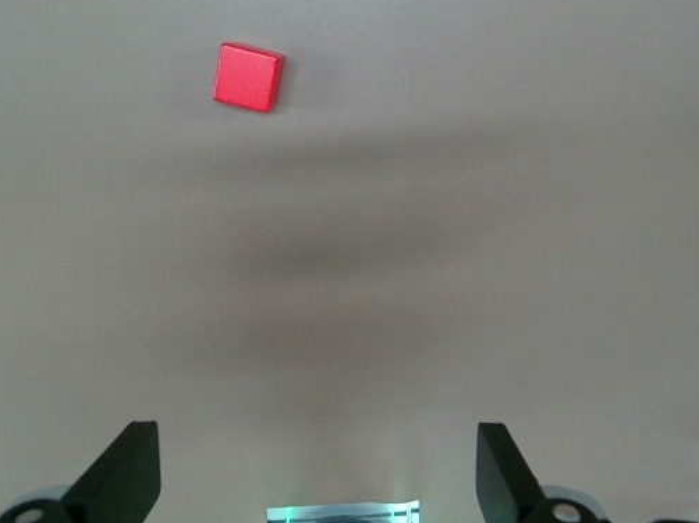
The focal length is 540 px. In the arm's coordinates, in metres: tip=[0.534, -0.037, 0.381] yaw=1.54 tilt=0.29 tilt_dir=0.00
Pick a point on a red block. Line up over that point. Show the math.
Red block: pixel (248, 71)
Where the gripper would land: (338, 149)
Gap right in the picture ~ -0.073 m
Gap up in the picture ~ 0.078 m
Picture right, in the arm's axes = (cos(yaw), sin(yaw)) = (cos(1.54), sin(1.54)) = (0.031, 1.000)
Picture up, in the arm's axes = (-sin(yaw), cos(yaw)) = (-1.000, 0.031)
Move = gap right * picture right + gap up * picture up = -0.073 * (0.031, 1.000) + 0.078 * (-1.000, 0.031) = (-0.080, -0.071) m
New position = tip + move = (0.534, -0.037) + (-0.080, -0.071) = (0.454, -0.108) m
Distance to move = sqrt((-0.080)**2 + (-0.071)**2) = 0.107 m
Lined up before moving (within 0.02 m)? 0.107 >= 0.02, so no
